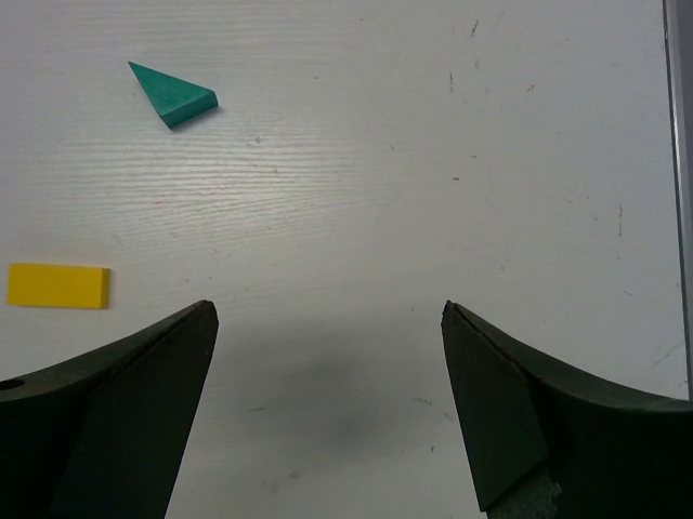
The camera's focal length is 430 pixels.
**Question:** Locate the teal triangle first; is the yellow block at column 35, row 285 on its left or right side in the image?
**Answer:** Left.

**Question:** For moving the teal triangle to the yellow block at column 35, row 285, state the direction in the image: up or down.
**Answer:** Down.

